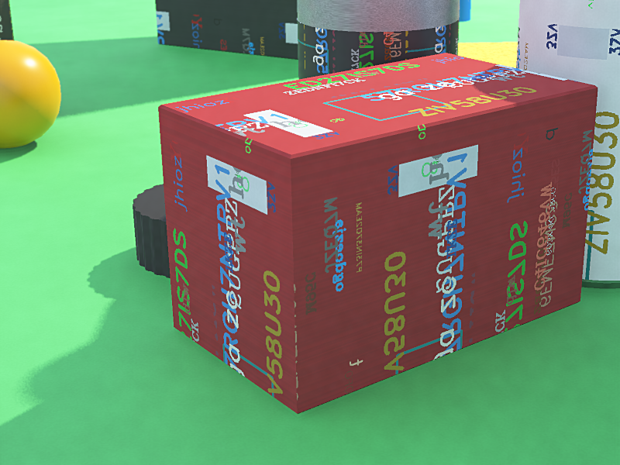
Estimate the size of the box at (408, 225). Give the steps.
Physical size ≈ 14.5 cm
Opposite edges: (169, 269), (588, 193)
Size in pixels = √((588 - 169)² + (269 - 193)²) = 426 px
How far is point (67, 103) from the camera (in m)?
0.67
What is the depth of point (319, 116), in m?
0.32
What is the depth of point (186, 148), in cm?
32.4
